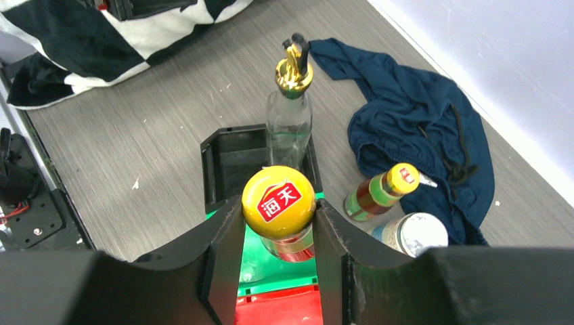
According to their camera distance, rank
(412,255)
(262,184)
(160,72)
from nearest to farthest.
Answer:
(262,184) < (412,255) < (160,72)

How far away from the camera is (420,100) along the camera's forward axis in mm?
497

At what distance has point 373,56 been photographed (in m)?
0.56

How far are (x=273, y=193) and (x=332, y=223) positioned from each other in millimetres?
33

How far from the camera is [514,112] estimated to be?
53.2cm

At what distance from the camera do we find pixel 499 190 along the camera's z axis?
516 millimetres

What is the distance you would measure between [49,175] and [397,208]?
1.960 ft

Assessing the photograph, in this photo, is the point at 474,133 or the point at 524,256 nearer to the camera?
the point at 524,256

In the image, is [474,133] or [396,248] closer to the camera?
[396,248]

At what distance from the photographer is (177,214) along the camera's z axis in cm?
48.4

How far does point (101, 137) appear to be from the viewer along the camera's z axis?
0.52 metres

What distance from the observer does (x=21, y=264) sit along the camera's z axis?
33 millimetres

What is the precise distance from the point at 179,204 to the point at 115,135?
0.18 meters

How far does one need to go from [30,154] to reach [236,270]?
57.1 cm

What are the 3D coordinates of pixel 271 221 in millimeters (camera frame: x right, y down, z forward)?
(-5, 24, 125)

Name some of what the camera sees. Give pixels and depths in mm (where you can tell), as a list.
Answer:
- dark yellow-capped bottle (280, 202): 126 mm
- white-capped jar (413, 233): 340 mm
- clear glass bottle (290, 114)

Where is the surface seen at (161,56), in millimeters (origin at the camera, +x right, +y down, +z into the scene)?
(-226, -203, 540)

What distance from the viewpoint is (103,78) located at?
50.8 cm
